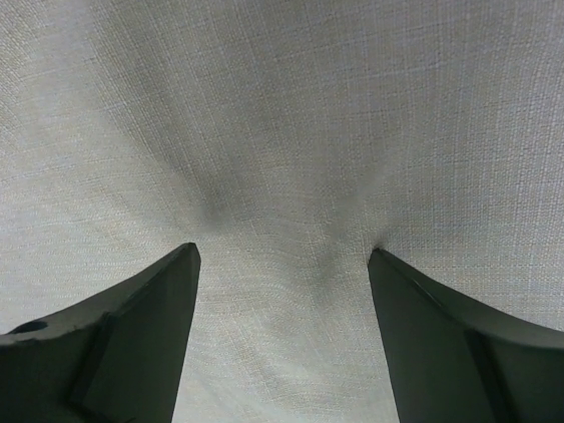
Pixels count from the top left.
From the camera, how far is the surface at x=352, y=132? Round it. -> 5 in
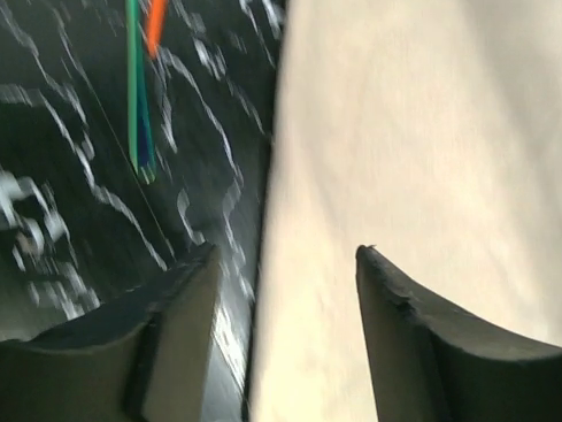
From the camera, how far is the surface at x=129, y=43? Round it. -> 10 in
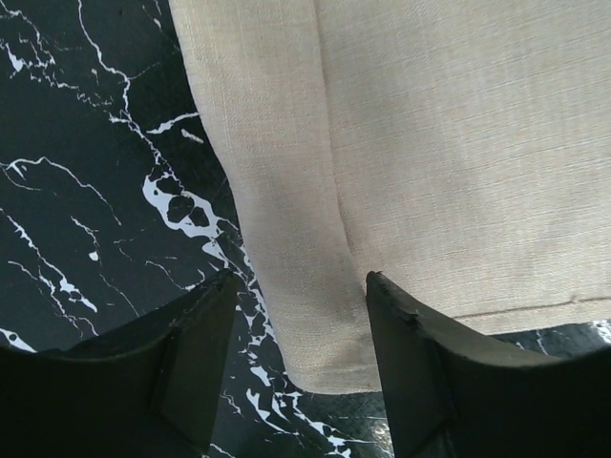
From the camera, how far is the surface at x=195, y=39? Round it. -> 6 in
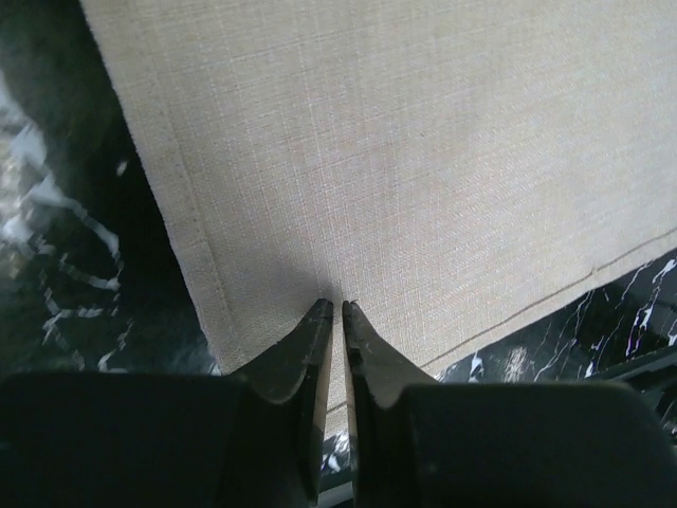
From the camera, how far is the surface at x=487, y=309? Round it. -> 8 in
